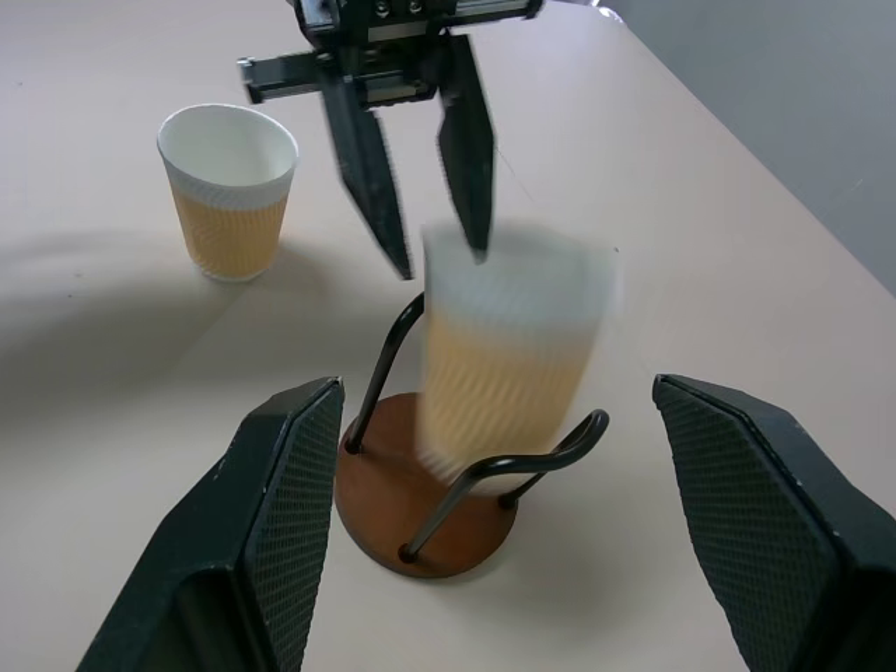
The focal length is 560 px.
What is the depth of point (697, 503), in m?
0.089
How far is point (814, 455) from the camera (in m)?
0.070
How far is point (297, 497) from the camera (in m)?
0.075
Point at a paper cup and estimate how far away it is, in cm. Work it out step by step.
Pixel: (228, 157)
Opposite edges: (215, 104), (263, 271)
Span in pixels = √((263 - 215)² + (271 - 104)²) = 174 px
Physical span ≈ 10.1 cm
Distance from the camera = focal length × physical span / span in pixels = 560 × 10.1 / 174 = 32.5 cm
